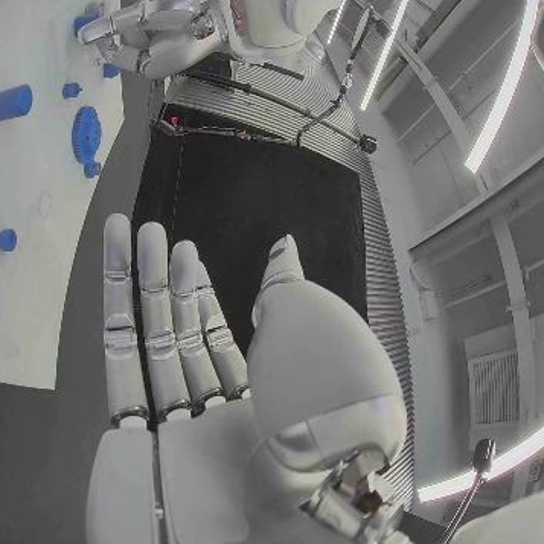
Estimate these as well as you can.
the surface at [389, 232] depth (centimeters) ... 168
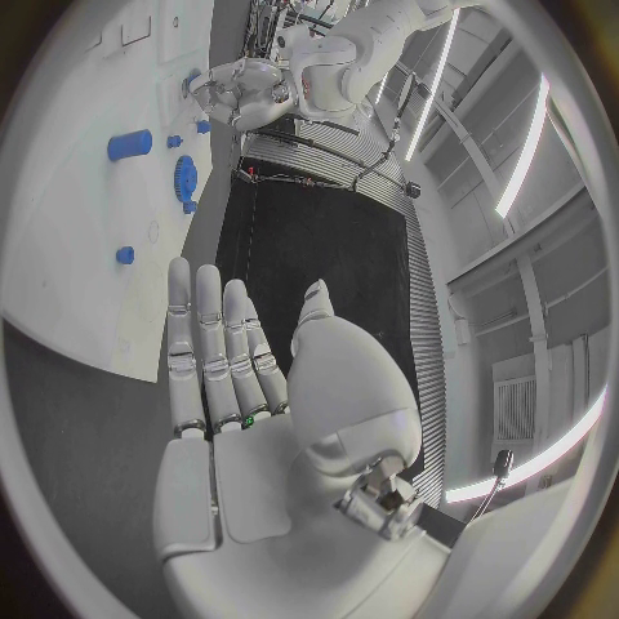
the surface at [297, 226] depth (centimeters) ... 97
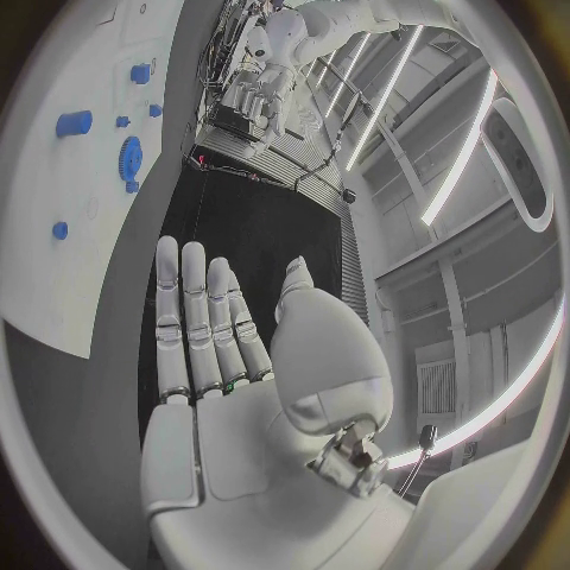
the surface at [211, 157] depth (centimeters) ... 84
